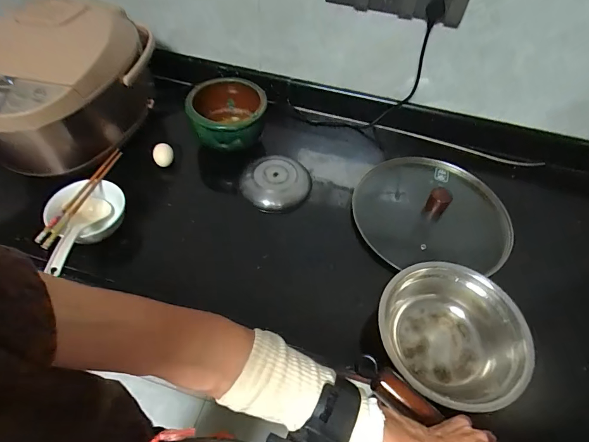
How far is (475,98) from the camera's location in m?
0.79

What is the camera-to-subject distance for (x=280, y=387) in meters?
0.31

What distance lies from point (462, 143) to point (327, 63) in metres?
0.37

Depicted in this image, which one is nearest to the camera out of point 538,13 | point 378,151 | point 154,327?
point 154,327

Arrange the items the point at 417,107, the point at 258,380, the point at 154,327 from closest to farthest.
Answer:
the point at 154,327
the point at 258,380
the point at 417,107

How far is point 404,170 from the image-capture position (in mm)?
806

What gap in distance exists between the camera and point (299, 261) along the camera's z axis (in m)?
0.67

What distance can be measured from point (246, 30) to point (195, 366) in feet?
2.36

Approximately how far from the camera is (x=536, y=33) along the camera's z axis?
0.67 metres

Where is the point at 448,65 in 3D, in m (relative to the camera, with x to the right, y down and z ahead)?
(0.316, -0.319, 0.745)

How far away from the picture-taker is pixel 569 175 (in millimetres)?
831

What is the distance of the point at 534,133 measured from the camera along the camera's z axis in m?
0.81

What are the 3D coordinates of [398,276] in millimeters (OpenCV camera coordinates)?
(164, 87, 573)

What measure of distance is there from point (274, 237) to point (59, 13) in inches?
23.47

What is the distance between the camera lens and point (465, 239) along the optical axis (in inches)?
32.54

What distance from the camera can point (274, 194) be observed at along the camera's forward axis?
720 mm

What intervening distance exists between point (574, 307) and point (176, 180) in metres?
0.94

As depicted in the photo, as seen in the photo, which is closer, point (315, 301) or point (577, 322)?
point (315, 301)

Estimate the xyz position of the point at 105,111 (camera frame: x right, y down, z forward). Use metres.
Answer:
(-0.393, -0.228, 0.754)

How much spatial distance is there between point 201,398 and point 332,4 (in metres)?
1.19

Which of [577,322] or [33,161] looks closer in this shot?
[33,161]

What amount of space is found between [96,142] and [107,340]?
1.891 ft

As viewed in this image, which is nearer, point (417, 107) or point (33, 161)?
point (33, 161)
